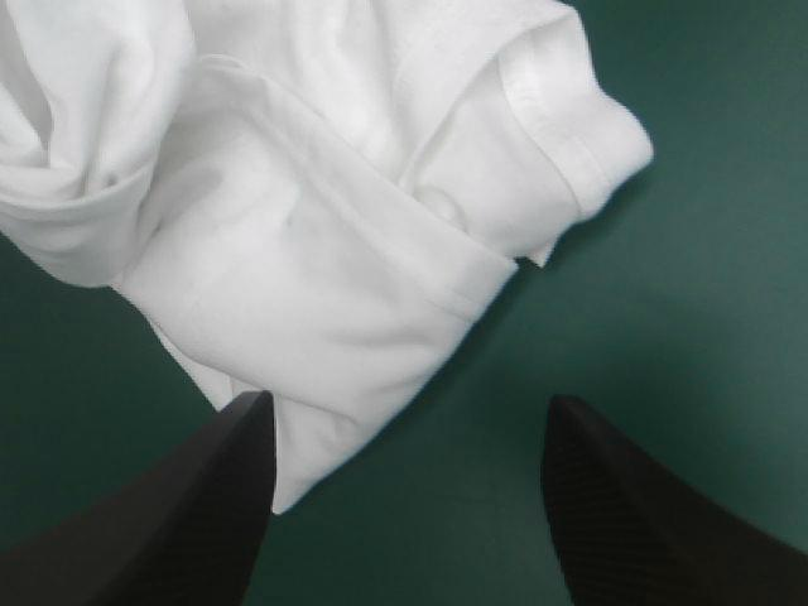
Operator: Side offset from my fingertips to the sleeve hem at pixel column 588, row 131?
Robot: For the sleeve hem at pixel column 588, row 131: 5.0 cm to the right.
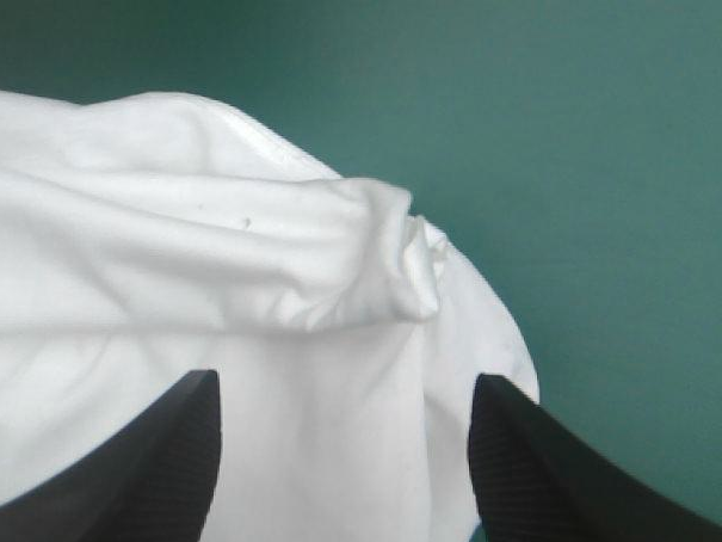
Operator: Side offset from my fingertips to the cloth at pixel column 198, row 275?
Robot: For the cloth at pixel column 198, row 275: 4.5 cm to the left.
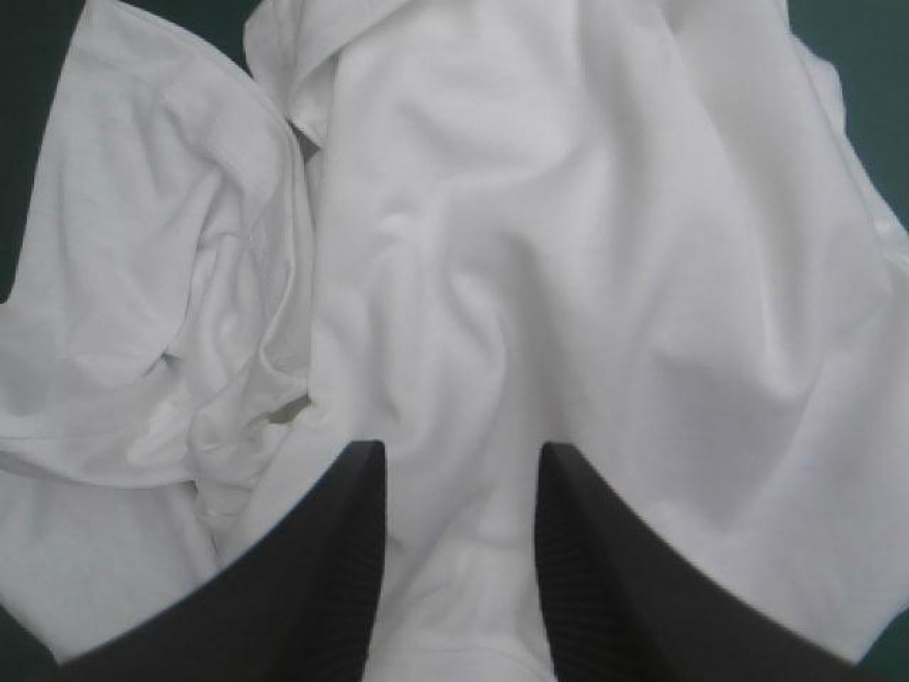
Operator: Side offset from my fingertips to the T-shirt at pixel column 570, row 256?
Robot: For the T-shirt at pixel column 570, row 256: 3.2 cm to the right.
